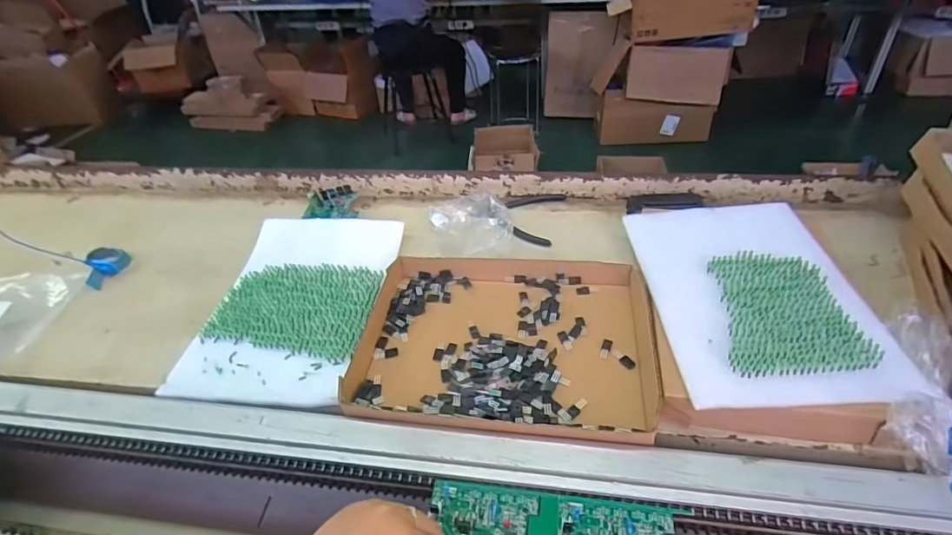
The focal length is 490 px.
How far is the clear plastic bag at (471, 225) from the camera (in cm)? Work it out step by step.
Edge pixels: (431, 224), (513, 224)
Real size ≈ 11.8 cm
Size in pixels = 513 - 431 = 82 px
Depth = focal length × real size / size in pixels = 490 × 11.8 / 82 = 70.5 cm
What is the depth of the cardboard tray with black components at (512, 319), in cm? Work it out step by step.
Edge pixels: (348, 365), (662, 391)
Real size ≈ 36.0 cm
Size in pixels = √((662 - 348)² + (391 - 365)²) = 315 px
Depth = focal length × real size / size in pixels = 490 × 36.0 / 315 = 56.0 cm
